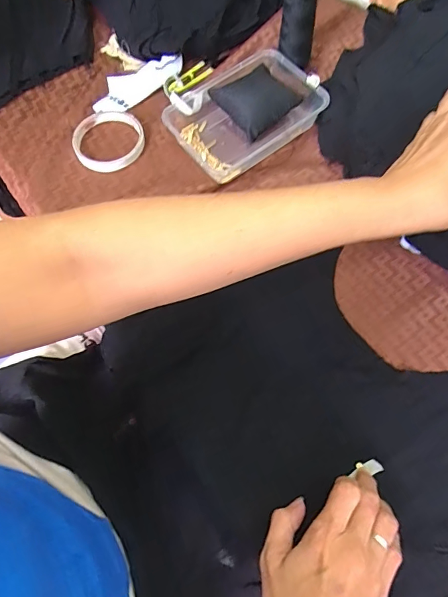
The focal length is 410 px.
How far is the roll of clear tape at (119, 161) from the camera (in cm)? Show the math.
Edge pixels: (71, 141), (145, 141)
True size ≈ 9.1 cm
Size in pixels = 145 - 71 = 74 px
Depth = focal length × true size / size in pixels = 410 × 9.1 / 74 = 50.4 cm
